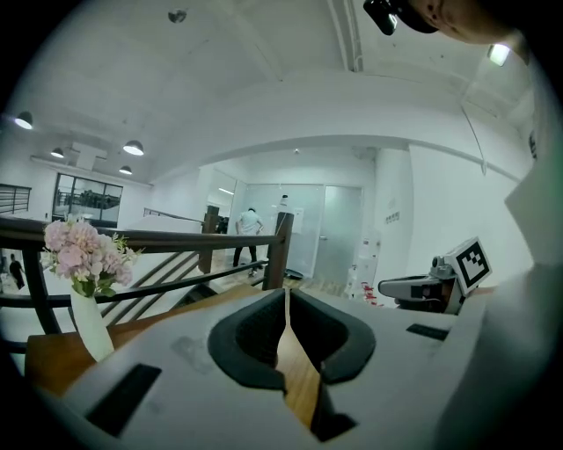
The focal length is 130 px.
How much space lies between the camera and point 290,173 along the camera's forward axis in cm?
357.0

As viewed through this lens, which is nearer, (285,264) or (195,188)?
(285,264)

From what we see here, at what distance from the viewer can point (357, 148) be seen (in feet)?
8.80

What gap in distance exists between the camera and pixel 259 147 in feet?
5.45

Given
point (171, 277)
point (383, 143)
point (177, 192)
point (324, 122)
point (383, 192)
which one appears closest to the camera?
point (383, 143)

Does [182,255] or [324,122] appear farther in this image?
[182,255]

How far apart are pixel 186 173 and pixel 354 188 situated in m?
4.29

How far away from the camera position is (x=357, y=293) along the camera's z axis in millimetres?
1604

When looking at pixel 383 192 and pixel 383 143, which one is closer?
pixel 383 143

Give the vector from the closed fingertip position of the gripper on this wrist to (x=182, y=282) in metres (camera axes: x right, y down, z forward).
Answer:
(-0.464, 0.213, 0.373)

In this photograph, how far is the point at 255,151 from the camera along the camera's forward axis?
5.841ft

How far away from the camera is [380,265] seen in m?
1.63

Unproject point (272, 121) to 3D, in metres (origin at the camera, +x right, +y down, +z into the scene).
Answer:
(-0.161, -1.392, 1.546)

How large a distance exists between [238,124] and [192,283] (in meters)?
2.33

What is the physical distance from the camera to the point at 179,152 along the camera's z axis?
2.62m

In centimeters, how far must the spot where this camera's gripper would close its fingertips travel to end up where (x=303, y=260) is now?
328.4

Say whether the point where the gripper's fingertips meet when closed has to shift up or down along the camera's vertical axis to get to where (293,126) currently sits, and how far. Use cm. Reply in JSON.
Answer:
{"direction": "up", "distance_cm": 124.5}

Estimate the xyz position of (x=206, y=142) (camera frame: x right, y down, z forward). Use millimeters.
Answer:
(-1525, -1590, 2152)

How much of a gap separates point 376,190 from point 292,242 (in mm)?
2329

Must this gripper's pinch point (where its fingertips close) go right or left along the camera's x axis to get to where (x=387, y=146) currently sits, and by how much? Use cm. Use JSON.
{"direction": "right", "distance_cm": 108.7}

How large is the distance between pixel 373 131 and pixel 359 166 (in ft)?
7.01

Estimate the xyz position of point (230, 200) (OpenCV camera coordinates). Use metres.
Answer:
(-1.624, -0.699, 3.869)

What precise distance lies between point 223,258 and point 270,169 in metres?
2.94

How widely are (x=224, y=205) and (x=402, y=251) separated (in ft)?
13.34

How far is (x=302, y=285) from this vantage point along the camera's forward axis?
2582 millimetres

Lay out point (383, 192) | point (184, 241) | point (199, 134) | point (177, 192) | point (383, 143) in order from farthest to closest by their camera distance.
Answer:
point (177, 192) → point (199, 134) → point (383, 192) → point (383, 143) → point (184, 241)

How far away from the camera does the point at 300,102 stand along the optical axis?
1406 millimetres
